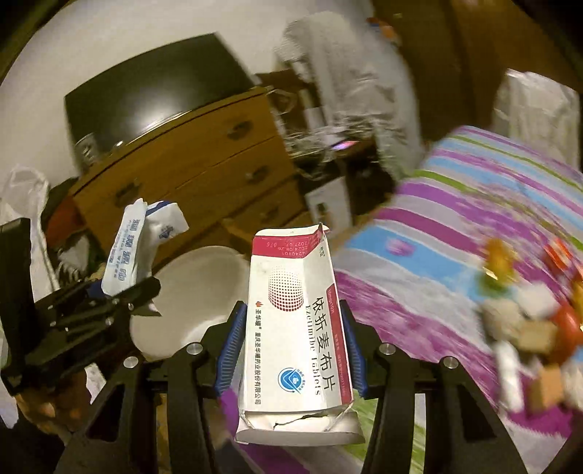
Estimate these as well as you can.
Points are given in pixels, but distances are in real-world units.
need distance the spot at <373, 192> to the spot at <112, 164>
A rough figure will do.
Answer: 125 centimeters
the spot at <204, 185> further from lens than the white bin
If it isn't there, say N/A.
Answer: yes
